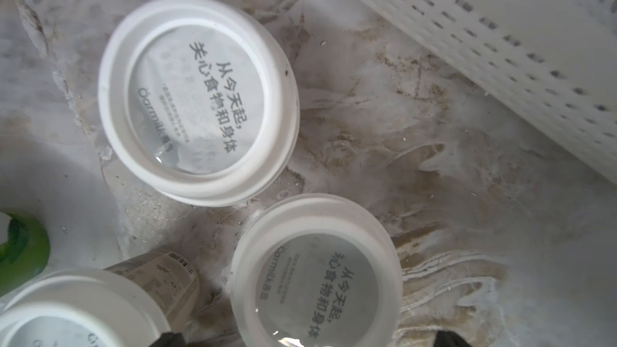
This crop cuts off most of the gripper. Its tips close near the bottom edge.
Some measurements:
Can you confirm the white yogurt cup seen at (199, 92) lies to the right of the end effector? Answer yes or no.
No
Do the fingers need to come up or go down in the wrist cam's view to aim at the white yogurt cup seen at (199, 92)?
Camera frame says up.
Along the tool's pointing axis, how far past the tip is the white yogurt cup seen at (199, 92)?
Estimated 1.7 inches.
